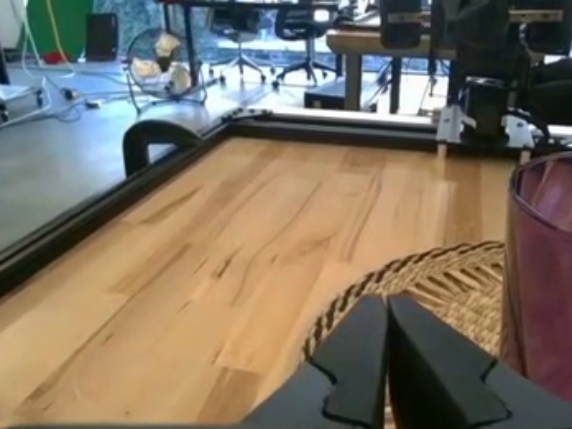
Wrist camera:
Question: Check if the spot at pixel (350, 45) is closer to camera than the spot at pixel (53, 17).
Answer: Yes.

Question: How much distance separates the camera from the spot at pixel (120, 81) (inches)? No need to be exact. Reply in plain English.
Answer: The camera's distance to the spot at pixel (120, 81) comes out to 205 inches.

Question: The spot at pixel (332, 290) from the spot at pixel (120, 81), distance (inches)? No need to be exact. Reply in plain English.
Answer: distance from the spot at pixel (332, 290) to the spot at pixel (120, 81) is roughly 205 inches

